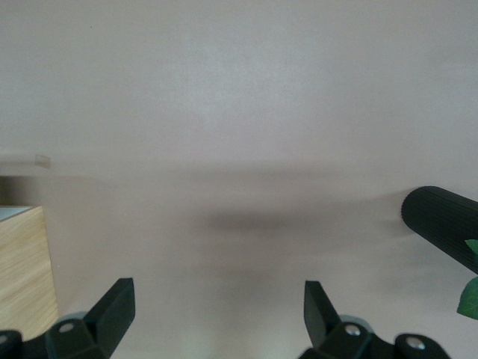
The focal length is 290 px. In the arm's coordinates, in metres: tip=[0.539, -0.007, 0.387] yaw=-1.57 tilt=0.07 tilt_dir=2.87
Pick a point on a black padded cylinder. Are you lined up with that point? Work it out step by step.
Black padded cylinder: pixel (442, 216)
Going straight down, the gripper lands at: (236, 174)
Error right in the picture ≈ 0.322 m
Error up in the picture ≈ -0.051 m
Picture right, in the arm's axes = (cos(yaw), sin(yaw)) = (cos(-1.57), sin(-1.57)) = (0.001, -1.000)
Picture up, in the arm's axes = (-sin(yaw), cos(yaw)) = (1.000, 0.001)
Move = error right × picture right + error up × picture up = 0.322 × (0.001, -1.000) + (-0.051) × (1.000, 0.001) = (-0.051, -0.322) m
Goal = tip + move = (0.539, -0.007) + (-0.051, -0.322) = (0.488, -0.329) m
Length of the move = √((-0.051)² + (-0.322)²) = 0.326 m
Lined up (within 0.02 m)? 0.326 ≥ 0.02, so no
